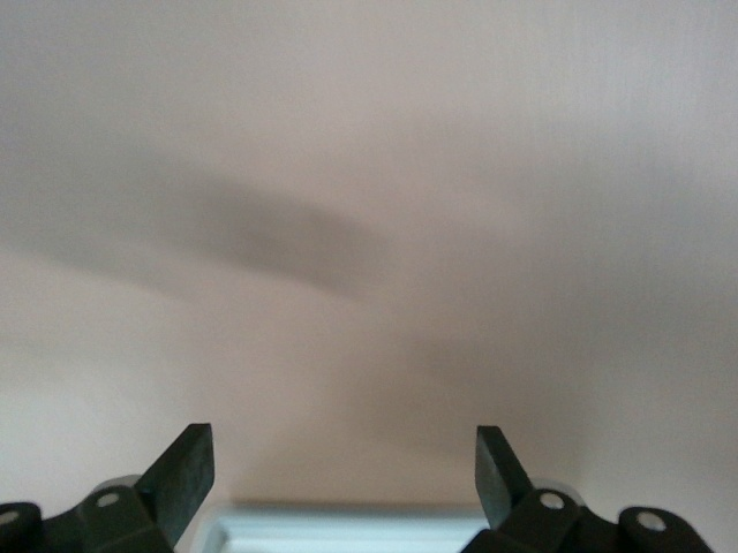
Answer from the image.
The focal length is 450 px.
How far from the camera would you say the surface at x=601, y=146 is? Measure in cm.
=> Approx. 21.0 cm.
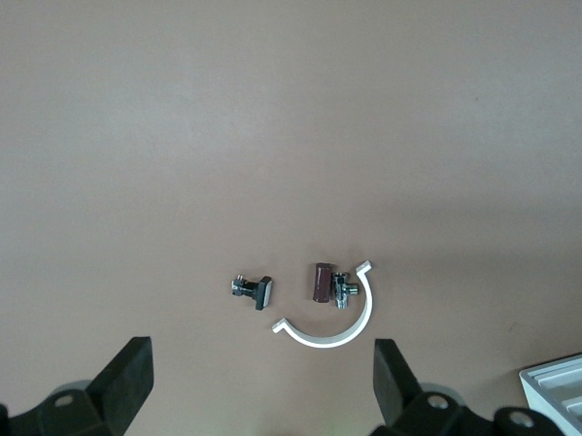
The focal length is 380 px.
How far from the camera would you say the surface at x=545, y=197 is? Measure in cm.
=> Approx. 60.1 cm.
